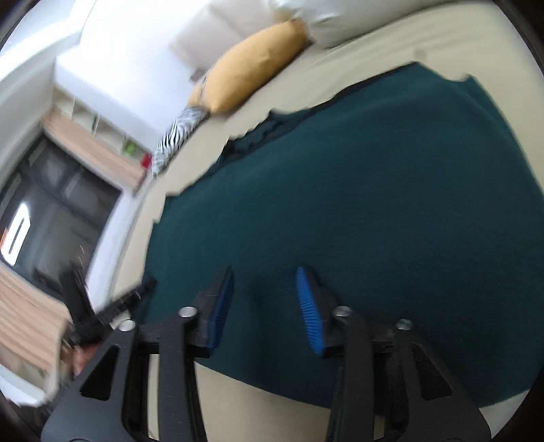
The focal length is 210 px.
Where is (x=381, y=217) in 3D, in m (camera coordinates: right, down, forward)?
(0.063, -0.002, 0.106)

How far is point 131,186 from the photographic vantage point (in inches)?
91.65

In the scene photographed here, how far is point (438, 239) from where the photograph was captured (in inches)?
3.09

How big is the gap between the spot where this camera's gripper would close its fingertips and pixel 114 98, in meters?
2.48

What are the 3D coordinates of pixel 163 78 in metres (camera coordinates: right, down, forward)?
(-1.072, -1.450, 1.595)

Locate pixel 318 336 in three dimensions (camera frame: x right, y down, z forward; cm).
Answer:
(1.9, 4.4, 7.0)

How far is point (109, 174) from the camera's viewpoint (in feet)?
7.08

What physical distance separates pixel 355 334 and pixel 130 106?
2.48 metres

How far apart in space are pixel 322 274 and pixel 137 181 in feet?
9.50

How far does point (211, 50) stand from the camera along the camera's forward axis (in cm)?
127.1

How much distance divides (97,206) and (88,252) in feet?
2.13

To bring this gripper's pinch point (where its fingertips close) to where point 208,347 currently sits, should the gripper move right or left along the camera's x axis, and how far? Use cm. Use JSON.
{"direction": "left", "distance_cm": 2.2}

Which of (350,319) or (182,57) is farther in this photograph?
(182,57)

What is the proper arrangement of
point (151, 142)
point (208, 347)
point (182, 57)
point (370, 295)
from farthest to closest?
point (151, 142), point (182, 57), point (370, 295), point (208, 347)

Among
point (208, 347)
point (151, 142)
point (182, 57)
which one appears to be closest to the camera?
point (208, 347)

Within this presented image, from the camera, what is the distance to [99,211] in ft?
7.33

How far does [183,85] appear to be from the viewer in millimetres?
1691

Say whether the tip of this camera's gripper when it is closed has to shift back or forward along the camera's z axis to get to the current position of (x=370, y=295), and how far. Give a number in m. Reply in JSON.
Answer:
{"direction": "back", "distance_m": 0.035}

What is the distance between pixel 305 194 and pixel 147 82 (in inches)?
95.97

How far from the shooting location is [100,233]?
2.19 metres

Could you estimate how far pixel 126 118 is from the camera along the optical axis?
1680 millimetres

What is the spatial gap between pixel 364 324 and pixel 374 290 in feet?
0.10

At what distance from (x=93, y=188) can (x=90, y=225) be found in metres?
0.53

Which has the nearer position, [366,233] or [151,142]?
[366,233]

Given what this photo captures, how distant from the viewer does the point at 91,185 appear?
216.3 cm

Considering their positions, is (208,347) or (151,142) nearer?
(208,347)

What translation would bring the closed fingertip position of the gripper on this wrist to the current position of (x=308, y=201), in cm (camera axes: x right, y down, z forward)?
(2.7, -5.0, 1.4)
